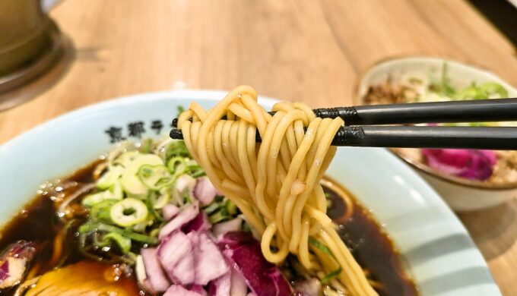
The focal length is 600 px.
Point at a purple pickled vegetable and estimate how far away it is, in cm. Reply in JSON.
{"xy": [461, 162], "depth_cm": 35.8}
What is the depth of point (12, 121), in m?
0.398
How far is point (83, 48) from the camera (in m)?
0.472
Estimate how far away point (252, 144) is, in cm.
26.3
